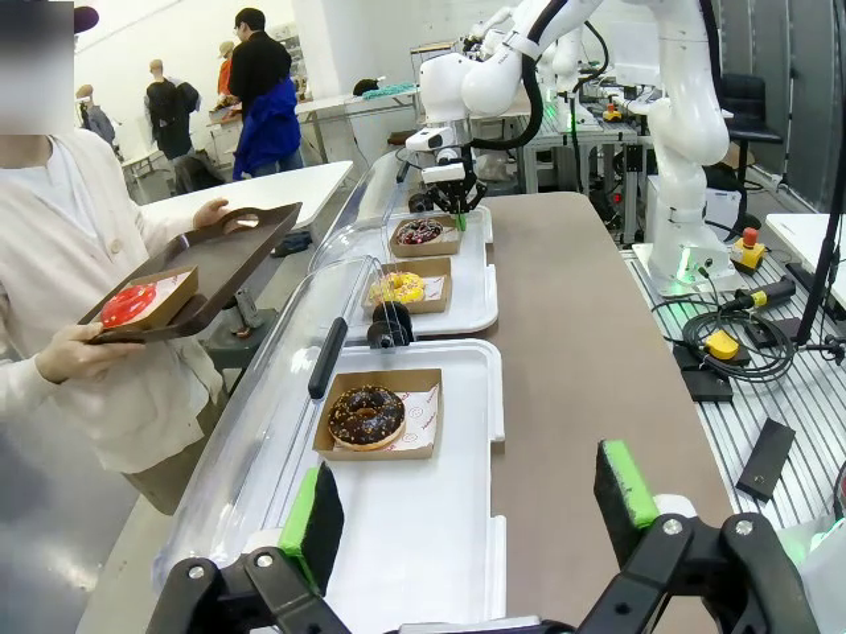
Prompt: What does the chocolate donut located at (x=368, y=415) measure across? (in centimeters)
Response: Around 9.0 cm

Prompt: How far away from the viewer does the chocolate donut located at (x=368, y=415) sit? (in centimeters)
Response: Around 55.7 cm

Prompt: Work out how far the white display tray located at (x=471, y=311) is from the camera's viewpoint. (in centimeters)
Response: Around 73.1 cm

